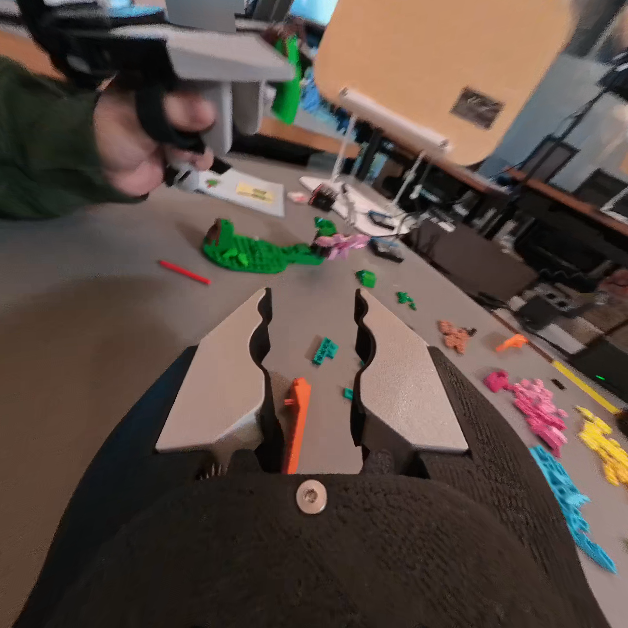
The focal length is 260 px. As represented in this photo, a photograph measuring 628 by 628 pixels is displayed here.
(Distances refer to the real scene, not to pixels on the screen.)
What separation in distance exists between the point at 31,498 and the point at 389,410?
6.34 inches

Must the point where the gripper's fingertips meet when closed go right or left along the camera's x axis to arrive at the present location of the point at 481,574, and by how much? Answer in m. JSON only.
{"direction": "right", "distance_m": 0.026}

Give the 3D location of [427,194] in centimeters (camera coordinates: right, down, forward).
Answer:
(94.5, -100.2, 220.3)

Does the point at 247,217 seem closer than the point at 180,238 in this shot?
No

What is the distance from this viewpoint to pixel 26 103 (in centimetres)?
16.9

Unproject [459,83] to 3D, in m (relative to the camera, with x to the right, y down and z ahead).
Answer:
(0.233, -0.370, 0.423)

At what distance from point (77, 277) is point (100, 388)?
0.102m

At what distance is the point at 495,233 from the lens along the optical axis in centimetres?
172.7

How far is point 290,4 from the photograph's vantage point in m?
1.292

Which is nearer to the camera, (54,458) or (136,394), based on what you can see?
(54,458)

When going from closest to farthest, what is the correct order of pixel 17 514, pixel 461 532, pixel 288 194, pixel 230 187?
pixel 461 532, pixel 17 514, pixel 230 187, pixel 288 194

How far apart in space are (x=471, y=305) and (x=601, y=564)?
312 mm

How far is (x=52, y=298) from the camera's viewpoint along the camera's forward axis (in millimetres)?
183

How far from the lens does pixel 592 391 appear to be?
37.4cm

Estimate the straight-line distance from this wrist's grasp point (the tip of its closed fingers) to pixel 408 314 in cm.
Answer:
22.4

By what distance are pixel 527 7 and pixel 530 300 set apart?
43.0 centimetres

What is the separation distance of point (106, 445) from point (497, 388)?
0.340 metres

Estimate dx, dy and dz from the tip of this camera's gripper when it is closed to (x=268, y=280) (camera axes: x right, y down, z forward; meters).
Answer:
(-0.049, -0.023, 0.133)

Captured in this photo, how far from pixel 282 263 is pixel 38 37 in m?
0.228

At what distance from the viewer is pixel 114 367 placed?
6.56 inches

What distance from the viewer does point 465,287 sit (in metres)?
0.487

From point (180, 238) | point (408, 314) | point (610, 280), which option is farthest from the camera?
point (610, 280)

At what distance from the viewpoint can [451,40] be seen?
1.343 ft

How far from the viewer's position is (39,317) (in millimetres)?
171

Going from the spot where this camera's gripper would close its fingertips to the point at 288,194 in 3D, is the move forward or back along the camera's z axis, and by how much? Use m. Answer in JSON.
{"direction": "forward", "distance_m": 0.308}

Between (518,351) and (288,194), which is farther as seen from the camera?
(288,194)

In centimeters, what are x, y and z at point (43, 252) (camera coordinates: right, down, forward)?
(-21.2, -4.8, 20.6)
